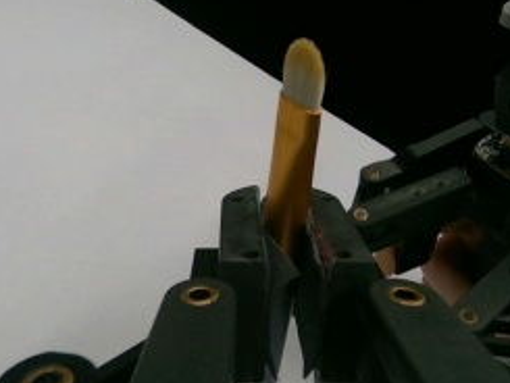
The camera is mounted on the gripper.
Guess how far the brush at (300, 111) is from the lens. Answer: Seen from the camera, the brush at (300, 111) lies at a depth of 8.5 cm.
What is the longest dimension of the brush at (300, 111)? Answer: Tip to tip, the brush at (300, 111) measures about 4.1 cm.
